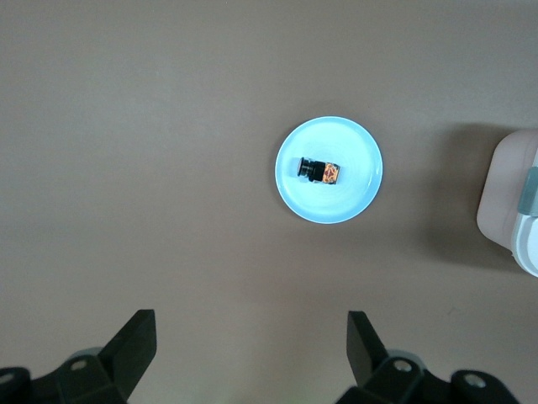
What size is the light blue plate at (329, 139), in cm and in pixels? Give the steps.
Actual span ~ 18.6 cm
Edge pixels: (328, 116), (328, 223)
Apparent span = 223 - 116 = 107 px
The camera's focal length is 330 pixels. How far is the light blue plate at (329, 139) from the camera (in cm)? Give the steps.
Depth = focal length * actual span / apparent span = 330 * 18.6 / 107 = 57.4 cm
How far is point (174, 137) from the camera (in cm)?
57.9
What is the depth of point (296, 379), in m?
0.660
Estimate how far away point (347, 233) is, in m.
0.606
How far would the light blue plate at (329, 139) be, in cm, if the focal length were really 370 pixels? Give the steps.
Depth = focal length * actual span / apparent span = 370 * 18.6 / 107 = 64.3 cm
